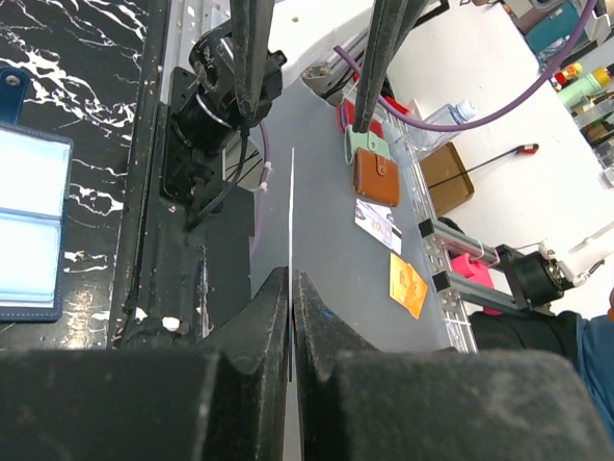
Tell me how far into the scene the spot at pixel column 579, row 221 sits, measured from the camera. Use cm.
208.0
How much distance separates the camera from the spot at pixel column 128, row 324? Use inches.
13.1
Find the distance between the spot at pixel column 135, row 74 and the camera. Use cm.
46.0
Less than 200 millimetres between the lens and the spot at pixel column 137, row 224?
Nope
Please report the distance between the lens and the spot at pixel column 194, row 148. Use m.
0.454
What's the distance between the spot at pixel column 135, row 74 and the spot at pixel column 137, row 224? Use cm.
19.5
